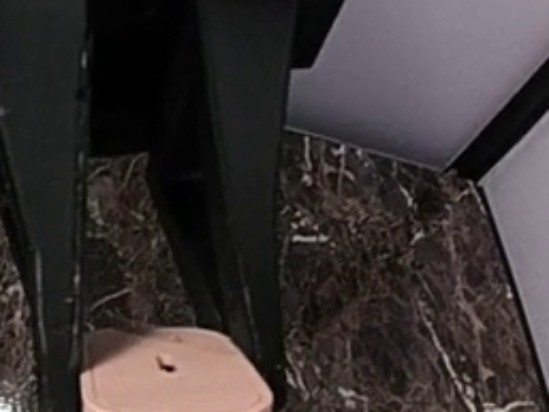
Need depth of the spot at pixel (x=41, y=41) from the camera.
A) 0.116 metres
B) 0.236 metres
A
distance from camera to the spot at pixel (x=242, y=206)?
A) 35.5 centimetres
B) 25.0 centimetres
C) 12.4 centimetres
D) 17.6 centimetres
C
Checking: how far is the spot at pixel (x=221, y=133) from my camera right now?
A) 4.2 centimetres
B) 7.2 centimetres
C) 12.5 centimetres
C
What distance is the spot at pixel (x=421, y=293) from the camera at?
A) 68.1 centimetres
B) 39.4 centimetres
A
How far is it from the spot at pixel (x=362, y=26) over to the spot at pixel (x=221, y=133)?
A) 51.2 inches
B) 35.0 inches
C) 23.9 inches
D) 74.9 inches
C
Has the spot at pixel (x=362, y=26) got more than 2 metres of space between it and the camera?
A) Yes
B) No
B
